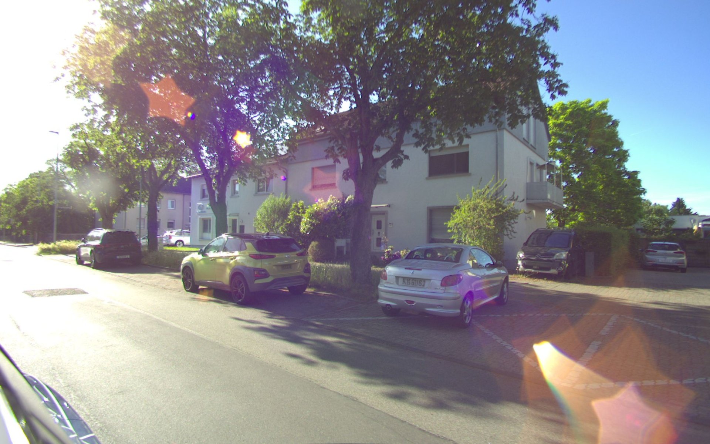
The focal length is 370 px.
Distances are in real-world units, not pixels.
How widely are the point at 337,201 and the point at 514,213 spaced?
9.61 metres

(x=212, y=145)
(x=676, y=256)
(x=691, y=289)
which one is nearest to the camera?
(x=691, y=289)

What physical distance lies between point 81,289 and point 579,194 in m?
28.1

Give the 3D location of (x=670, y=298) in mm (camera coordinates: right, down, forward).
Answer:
(8050, 1880, 9250)

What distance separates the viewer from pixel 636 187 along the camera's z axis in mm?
26864

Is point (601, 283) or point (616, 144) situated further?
point (616, 144)

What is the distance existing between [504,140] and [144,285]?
14.8 m

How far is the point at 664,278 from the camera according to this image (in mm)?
13620

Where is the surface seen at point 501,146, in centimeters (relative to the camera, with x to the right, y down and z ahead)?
(658, -312, 1596)

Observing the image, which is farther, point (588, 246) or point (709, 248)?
point (709, 248)

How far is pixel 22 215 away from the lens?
45.4m

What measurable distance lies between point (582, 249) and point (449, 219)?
5534mm

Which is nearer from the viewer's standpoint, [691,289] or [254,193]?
[691,289]

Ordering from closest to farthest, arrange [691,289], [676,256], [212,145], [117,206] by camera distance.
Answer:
1. [691,289]
2. [212,145]
3. [676,256]
4. [117,206]

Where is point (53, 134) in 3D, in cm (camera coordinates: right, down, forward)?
(-2094, -590, 2606)

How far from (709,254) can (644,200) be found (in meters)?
8.33

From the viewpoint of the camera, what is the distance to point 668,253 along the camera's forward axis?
59.5 feet

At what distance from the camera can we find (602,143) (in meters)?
25.5

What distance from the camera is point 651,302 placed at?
28.1 ft

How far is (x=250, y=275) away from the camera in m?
7.95

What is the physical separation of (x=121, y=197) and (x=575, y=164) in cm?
3102

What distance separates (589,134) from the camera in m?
26.6

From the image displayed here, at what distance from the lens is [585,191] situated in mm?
25628
